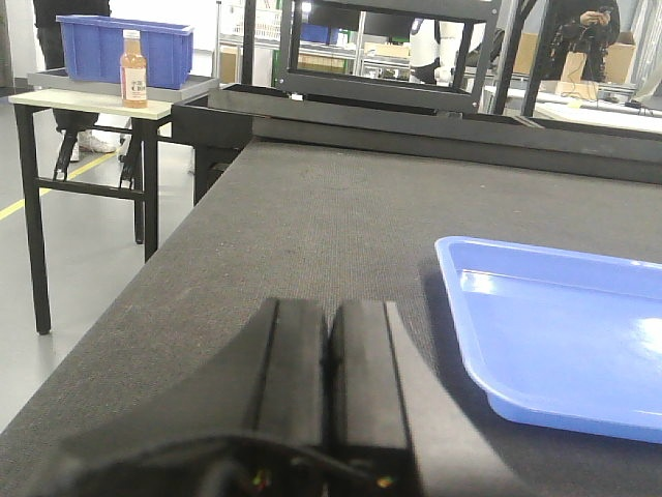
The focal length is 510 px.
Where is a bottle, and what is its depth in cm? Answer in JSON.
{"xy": [132, 68], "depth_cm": 133.5}
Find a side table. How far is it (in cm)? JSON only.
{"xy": [62, 100], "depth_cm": 137.5}
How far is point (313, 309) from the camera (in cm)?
10.6
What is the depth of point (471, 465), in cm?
6.7
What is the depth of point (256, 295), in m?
0.43
